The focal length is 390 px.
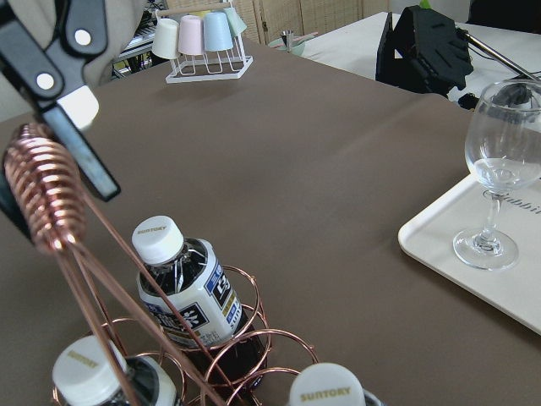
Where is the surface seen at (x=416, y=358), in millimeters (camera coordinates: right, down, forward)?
(141, 152, 381)

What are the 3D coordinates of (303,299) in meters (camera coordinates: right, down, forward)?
(0.038, 0.114, 0.458)

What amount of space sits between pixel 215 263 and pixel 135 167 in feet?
1.781

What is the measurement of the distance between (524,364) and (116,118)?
3.118 ft

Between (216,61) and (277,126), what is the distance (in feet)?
1.544

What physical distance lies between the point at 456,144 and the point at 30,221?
661 mm

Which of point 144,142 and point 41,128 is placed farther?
point 144,142

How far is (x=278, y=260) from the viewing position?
1.682 ft

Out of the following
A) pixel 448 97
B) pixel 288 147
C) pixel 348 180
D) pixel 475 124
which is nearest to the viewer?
pixel 475 124

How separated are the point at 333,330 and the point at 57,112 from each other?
363mm

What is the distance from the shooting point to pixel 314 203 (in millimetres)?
591

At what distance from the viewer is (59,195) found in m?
0.112

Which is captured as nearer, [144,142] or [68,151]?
[68,151]

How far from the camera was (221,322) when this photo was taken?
0.304m

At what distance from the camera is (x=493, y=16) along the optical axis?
1438 mm

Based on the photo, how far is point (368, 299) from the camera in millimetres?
443

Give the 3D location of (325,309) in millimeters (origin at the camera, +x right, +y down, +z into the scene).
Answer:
(60, 122, 441)

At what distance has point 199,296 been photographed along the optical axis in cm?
27.9

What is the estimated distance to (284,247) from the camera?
530 millimetres

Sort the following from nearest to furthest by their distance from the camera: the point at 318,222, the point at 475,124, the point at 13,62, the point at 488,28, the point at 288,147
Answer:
the point at 13,62 < the point at 475,124 < the point at 318,222 < the point at 288,147 < the point at 488,28

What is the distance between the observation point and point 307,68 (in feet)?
3.356

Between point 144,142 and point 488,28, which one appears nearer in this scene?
point 144,142

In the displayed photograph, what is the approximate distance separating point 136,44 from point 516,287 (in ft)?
5.872
